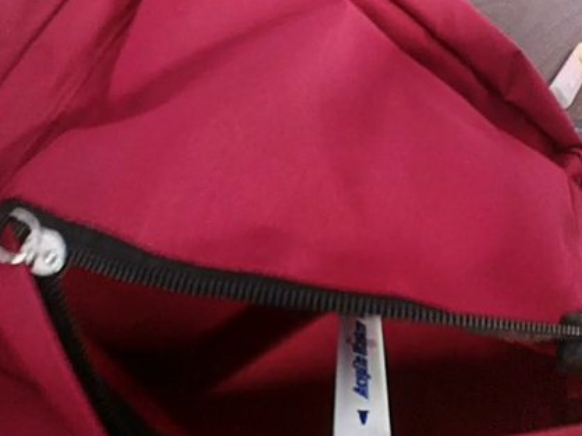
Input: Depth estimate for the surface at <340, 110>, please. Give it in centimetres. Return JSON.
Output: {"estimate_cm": 16}
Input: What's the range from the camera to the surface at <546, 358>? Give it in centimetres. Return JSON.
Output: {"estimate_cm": 14}
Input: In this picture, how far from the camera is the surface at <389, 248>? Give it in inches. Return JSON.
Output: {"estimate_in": 6}
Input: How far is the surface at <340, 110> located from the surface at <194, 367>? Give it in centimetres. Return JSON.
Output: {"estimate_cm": 10}
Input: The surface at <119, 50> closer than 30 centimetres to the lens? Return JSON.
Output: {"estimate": true}
